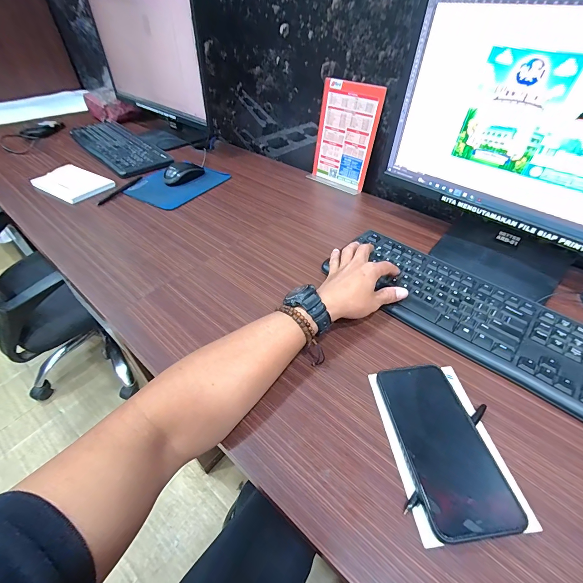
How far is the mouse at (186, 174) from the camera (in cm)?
72.7
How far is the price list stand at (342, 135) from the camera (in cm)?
69.0
